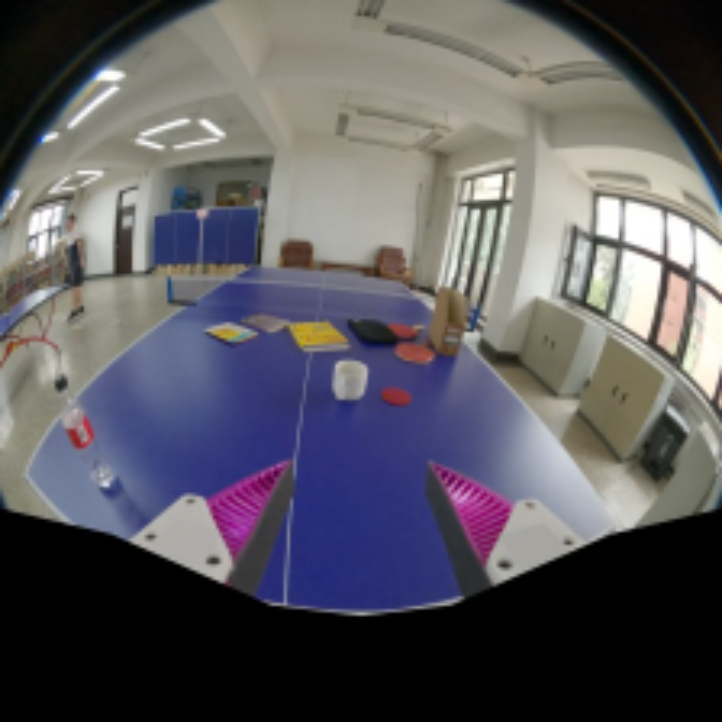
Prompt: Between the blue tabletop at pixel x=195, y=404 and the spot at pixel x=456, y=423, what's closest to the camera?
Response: blue tabletop at pixel x=195, y=404

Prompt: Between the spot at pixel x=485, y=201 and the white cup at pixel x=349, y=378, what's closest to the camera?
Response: white cup at pixel x=349, y=378

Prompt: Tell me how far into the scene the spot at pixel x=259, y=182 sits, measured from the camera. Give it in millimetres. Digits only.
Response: 6962

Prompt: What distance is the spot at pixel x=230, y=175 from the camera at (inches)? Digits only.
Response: 263

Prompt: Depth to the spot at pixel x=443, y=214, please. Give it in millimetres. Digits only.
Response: 5851

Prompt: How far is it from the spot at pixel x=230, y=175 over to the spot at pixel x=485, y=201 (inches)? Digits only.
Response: 292

